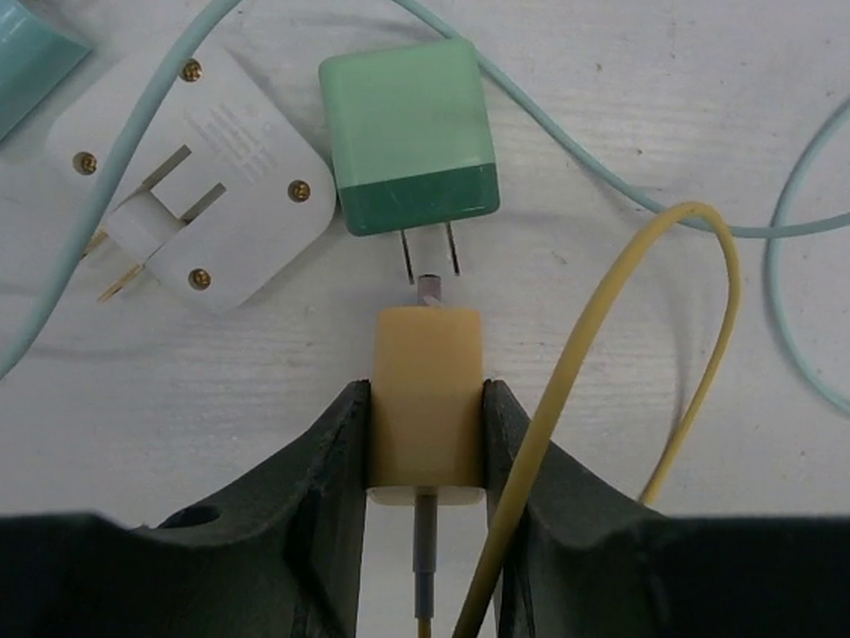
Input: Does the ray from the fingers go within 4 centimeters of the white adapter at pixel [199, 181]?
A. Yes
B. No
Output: B
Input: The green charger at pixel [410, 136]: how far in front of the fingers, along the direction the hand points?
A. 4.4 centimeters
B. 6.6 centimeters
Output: A
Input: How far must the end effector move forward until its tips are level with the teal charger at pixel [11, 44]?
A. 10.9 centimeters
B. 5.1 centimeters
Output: B
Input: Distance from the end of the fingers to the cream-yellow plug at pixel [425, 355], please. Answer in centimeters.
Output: 2.0 centimeters
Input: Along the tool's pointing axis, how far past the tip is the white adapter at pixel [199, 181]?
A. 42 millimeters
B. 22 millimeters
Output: A
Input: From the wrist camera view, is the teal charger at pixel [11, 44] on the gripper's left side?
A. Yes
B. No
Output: A
